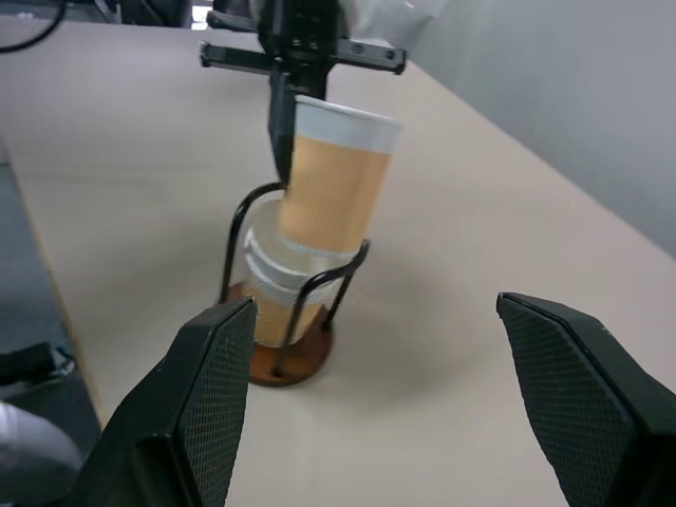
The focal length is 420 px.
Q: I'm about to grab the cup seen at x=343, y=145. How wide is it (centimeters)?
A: Close to 5.2 centimeters.
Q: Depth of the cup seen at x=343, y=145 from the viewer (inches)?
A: 8.5 inches.
